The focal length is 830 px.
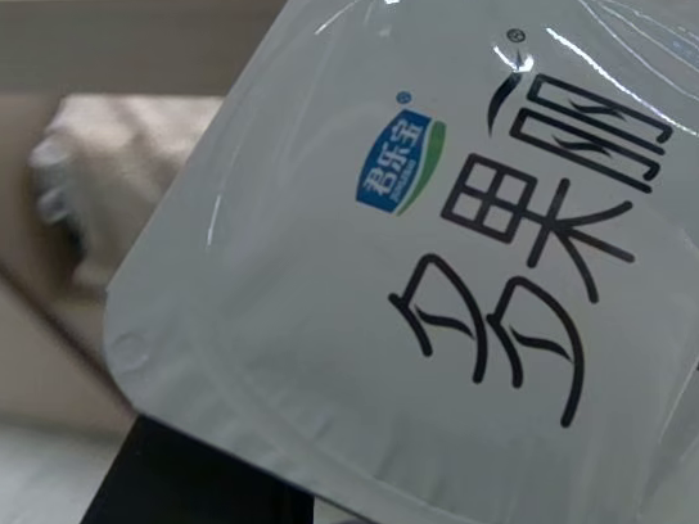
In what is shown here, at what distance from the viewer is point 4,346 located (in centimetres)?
120.2

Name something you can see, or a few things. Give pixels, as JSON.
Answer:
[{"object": "cup", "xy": [500, 271]}]

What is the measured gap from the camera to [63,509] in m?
1.407

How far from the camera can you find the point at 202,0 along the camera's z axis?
55.2 cm

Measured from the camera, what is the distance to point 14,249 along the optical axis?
3.369 ft

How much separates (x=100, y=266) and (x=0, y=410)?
0.569 m

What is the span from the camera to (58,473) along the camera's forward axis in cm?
144.4

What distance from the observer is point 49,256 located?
108.3 cm

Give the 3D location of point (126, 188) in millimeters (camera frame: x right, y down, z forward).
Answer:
(-260, -88, 992)

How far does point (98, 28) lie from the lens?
1.984 feet

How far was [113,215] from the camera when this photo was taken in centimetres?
102.2

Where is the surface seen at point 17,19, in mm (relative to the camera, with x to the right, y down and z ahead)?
(-244, -179, 621)
